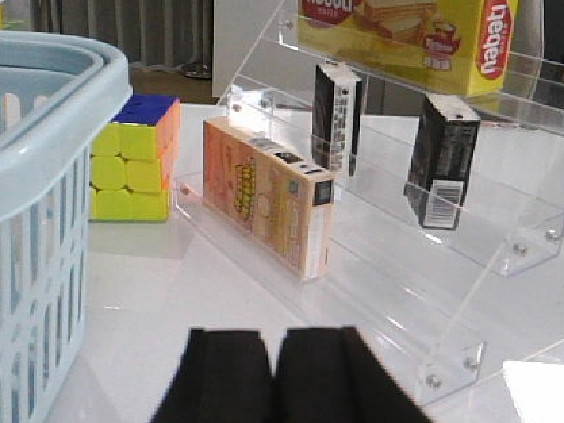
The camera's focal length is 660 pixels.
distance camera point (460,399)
I'd say 39.7 cm.
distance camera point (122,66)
I'd say 32.7 cm.
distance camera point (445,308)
I'd say 48.2 cm.
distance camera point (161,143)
I'd say 55.2 cm.
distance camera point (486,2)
I'd say 42.2 cm.
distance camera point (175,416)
I'd say 9.0 cm.
